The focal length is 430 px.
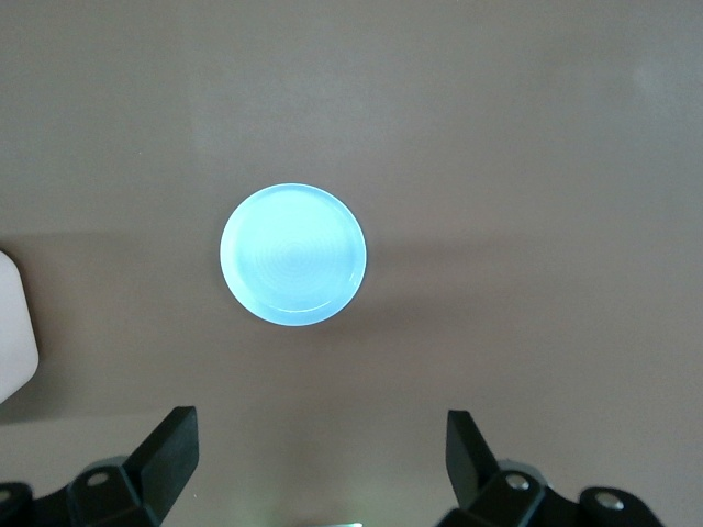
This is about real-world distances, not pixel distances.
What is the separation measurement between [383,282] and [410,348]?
0.335ft

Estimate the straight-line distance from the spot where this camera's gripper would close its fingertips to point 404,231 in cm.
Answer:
41.2

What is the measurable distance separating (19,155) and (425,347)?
572 millimetres

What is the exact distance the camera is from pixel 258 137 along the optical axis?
523mm

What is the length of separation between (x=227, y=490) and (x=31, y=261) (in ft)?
1.37

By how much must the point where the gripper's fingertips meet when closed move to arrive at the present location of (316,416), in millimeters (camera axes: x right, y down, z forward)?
(-43, 157, 443)

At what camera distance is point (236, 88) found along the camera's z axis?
1.673 feet

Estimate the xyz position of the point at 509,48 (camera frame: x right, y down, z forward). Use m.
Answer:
(0.188, -0.263, 0.512)

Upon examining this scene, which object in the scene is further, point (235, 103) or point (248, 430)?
point (248, 430)

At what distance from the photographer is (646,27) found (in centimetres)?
51.3

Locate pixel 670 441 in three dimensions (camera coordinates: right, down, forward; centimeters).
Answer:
(47.9, 26.8, 63.8)

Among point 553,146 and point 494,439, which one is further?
point 494,439

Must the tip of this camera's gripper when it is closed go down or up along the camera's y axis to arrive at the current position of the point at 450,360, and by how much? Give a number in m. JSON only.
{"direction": "down", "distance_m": 0.074}

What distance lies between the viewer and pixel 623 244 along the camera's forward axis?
0.57 metres

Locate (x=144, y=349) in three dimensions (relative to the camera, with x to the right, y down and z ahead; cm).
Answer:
(-28.6, 11.5, 57.6)

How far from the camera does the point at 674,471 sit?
0.65 metres

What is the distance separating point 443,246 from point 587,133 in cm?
23.1

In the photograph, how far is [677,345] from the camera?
0.60 meters

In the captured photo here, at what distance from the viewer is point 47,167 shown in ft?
1.71

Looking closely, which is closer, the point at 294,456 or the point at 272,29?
the point at 272,29

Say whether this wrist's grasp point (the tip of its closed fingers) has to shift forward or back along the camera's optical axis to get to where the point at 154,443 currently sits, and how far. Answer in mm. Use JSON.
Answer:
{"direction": "back", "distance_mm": 40}

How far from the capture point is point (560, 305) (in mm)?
585

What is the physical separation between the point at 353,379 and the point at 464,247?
23.7cm

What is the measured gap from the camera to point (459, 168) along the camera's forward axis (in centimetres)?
54.1

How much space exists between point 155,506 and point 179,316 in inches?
19.00
